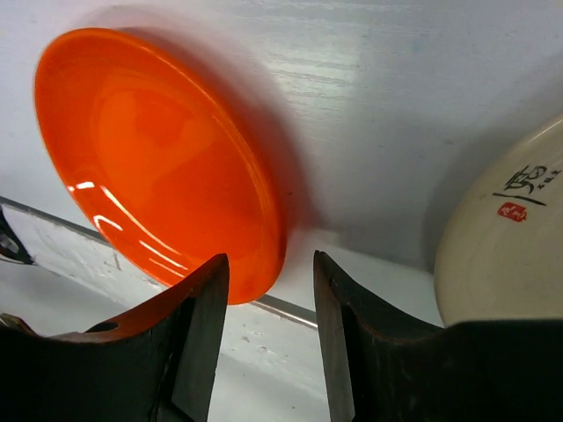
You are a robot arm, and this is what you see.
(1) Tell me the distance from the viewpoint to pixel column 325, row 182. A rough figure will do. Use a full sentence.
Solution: The camera sees pixel column 325, row 182 at a depth of 14 centimeters.
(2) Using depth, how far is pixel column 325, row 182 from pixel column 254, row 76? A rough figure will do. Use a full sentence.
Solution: In the real scene, pixel column 325, row 182 and pixel column 254, row 76 are separated by 5 centimeters, point to point.
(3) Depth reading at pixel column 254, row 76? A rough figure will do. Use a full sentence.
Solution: Measured from the camera, pixel column 254, row 76 is 13 centimeters away.
